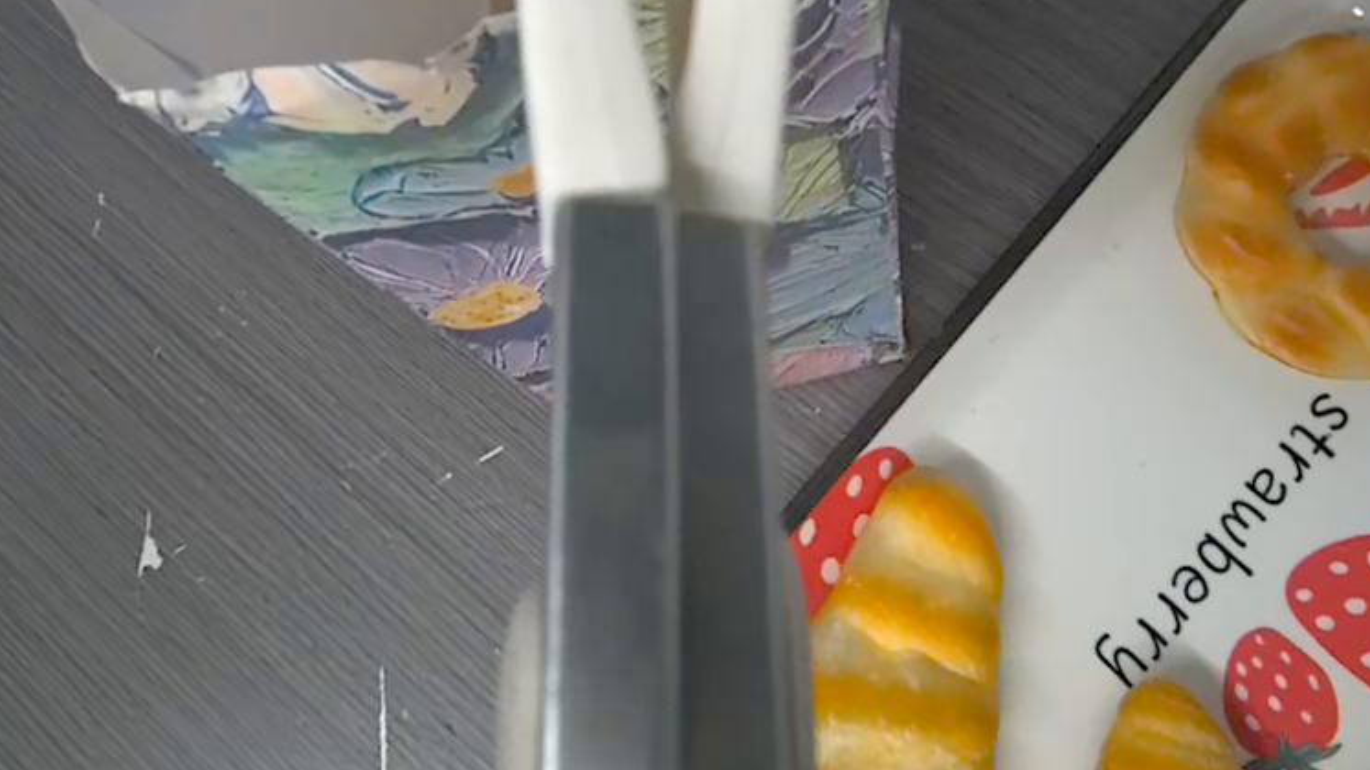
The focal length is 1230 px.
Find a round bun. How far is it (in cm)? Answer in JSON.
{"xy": [1343, 103], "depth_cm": 38.9}
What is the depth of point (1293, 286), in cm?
37.7
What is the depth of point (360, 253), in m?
0.24
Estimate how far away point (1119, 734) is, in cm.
35.6
